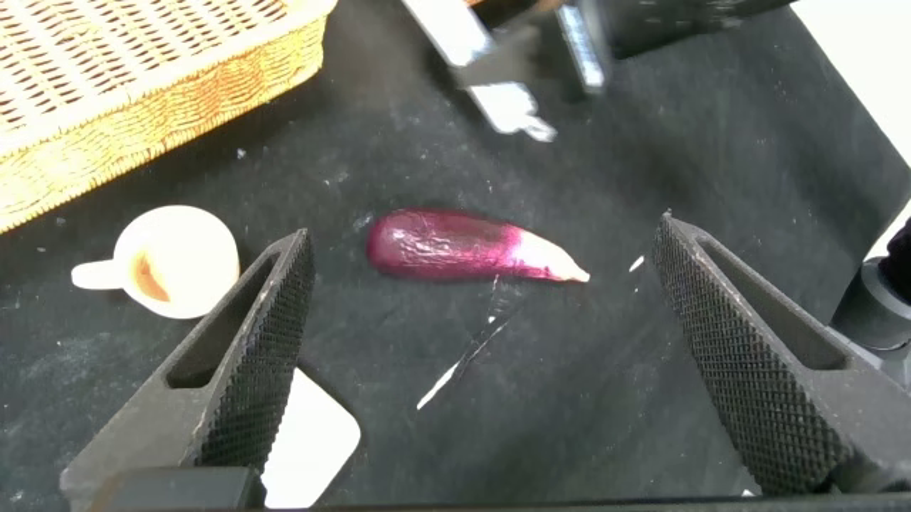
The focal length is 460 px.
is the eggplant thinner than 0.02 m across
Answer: Nope
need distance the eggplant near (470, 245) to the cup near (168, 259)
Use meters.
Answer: Around 0.175 m
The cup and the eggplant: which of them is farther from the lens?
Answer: The eggplant
